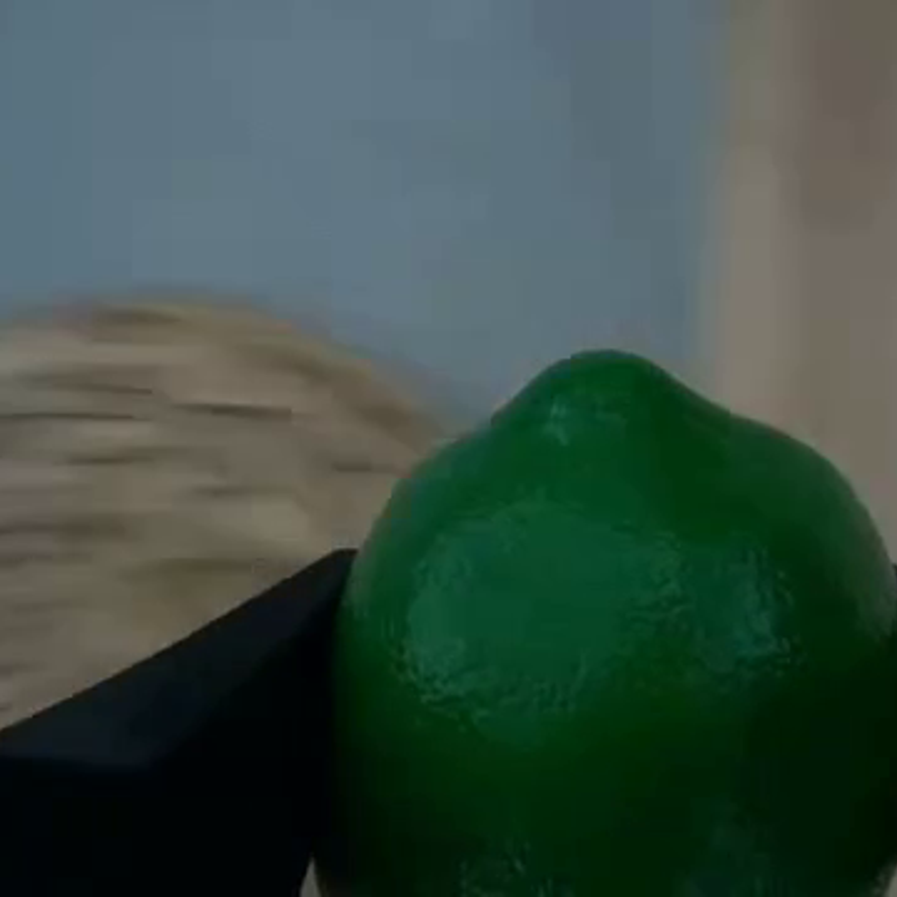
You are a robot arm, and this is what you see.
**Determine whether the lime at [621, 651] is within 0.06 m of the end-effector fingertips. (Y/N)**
Y.

